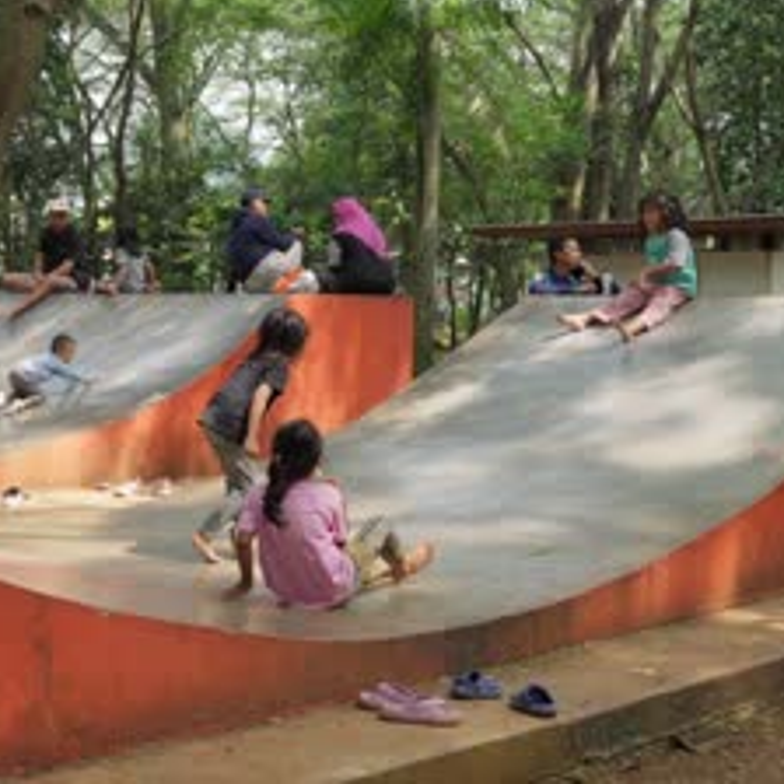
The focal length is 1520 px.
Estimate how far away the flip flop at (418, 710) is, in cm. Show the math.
Edge pixels: (375, 713), (460, 713)
Real size ≈ 25.9 cm
Size in the image = 460 - 375 = 85 px
Depth = focal length × real size / size in the image = 1520 × 25.9 / 85 = 463.2 cm
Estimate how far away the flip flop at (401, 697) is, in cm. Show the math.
Edge pixels: (358, 704), (445, 699)
Real size ≈ 27.2 cm
Size in the image = √((445 - 358)² + (704 - 699)²) = 87 px
Depth = focal length × real size / size in the image = 1520 × 27.2 / 87 = 475.2 cm
